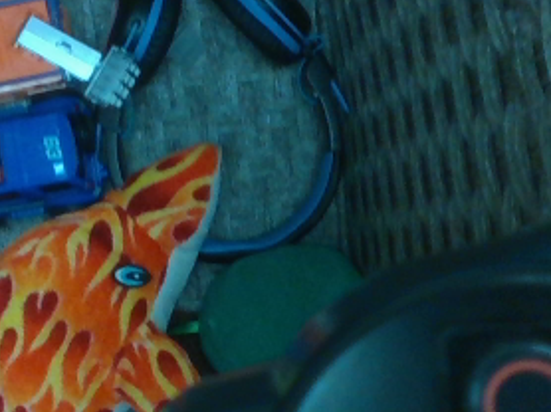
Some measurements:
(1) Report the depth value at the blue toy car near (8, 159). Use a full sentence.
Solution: Looking through the camera, the blue toy car near (8, 159) is about 64.1 cm away.
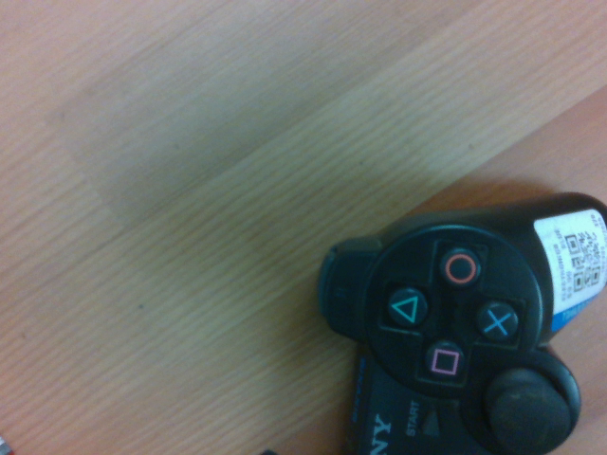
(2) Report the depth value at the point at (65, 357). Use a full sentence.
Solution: Looking through the camera, the point at (65, 357) is about 21.2 cm away.
